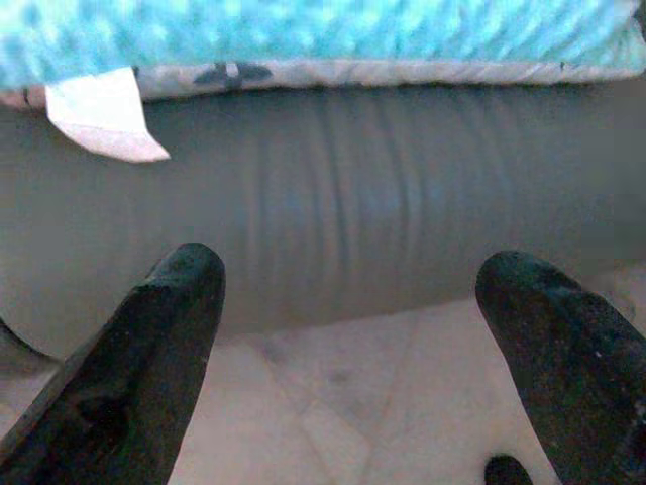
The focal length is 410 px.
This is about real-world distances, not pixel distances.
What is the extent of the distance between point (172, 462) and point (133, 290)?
31mm

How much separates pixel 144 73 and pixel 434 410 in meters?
0.61

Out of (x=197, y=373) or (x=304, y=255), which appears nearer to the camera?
(x=197, y=373)

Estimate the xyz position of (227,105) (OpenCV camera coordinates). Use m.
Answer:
(-0.063, -0.087, 0.255)

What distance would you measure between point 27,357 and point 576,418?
318 mm

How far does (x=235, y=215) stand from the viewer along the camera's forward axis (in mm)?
245

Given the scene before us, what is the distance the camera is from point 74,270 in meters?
0.23

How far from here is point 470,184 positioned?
10.89 inches

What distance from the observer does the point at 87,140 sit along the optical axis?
22.0 cm

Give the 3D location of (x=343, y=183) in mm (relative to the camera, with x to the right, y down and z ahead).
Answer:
(11, -38, 259)

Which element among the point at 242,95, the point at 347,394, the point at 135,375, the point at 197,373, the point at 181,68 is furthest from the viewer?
the point at 347,394

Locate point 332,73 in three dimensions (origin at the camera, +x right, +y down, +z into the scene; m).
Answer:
(0.003, -0.105, 0.250)

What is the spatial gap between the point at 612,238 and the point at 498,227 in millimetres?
122

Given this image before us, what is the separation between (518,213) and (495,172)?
37 mm

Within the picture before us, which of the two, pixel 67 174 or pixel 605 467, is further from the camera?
pixel 67 174

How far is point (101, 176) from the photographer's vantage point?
9.12 inches

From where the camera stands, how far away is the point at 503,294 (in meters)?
0.09

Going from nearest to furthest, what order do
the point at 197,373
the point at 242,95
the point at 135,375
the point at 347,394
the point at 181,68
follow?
the point at 135,375 → the point at 197,373 → the point at 181,68 → the point at 242,95 → the point at 347,394

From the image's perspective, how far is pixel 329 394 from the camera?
625 millimetres

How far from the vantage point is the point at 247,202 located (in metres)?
0.24

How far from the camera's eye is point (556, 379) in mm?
71

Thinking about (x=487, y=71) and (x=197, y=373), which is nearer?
(x=197, y=373)

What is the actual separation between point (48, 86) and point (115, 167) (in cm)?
5.0
